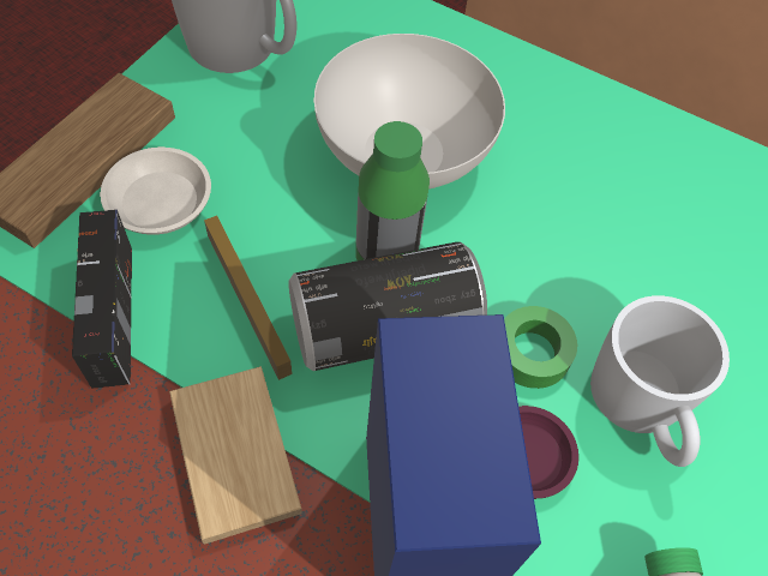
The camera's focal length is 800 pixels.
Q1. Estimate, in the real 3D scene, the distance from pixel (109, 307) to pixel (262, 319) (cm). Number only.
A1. 10

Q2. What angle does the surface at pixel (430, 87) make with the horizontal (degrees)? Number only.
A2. 49

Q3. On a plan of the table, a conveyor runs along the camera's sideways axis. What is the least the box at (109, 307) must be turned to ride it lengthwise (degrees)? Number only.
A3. 81

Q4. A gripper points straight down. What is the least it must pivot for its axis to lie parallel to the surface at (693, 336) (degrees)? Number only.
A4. 3

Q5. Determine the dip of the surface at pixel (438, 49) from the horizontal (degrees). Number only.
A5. 80

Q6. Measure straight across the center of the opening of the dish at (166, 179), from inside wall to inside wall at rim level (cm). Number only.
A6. 7

